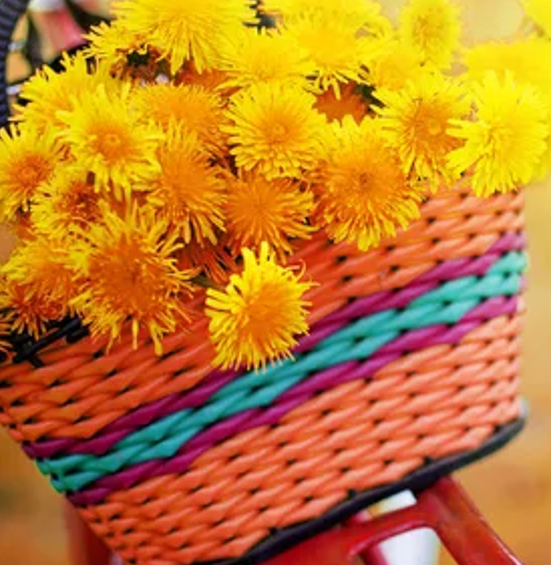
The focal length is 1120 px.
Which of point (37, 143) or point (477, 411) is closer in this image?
point (37, 143)

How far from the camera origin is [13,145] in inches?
16.5

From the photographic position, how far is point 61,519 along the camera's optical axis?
153cm

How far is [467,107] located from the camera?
16.5 inches

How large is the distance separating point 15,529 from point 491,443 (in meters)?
1.11

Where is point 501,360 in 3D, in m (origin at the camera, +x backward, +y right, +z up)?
(-0.50, 0.10, -0.03)

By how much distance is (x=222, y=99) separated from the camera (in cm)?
43

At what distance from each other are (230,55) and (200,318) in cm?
10

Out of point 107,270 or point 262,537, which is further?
point 262,537

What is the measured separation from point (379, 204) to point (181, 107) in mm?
81

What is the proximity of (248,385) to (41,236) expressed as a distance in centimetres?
10

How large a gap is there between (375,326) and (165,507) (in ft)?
0.37

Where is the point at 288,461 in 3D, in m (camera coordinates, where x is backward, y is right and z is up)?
(-0.47, 0.01, -0.07)

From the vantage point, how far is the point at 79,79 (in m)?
0.43

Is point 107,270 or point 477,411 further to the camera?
point 477,411

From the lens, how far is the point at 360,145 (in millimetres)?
410

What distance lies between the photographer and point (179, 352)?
425mm

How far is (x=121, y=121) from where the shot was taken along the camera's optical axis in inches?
15.6

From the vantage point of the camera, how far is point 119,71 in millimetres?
439

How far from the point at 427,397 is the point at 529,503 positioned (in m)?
1.03

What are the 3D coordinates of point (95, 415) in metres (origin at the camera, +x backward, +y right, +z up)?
(-0.43, -0.07, -0.05)
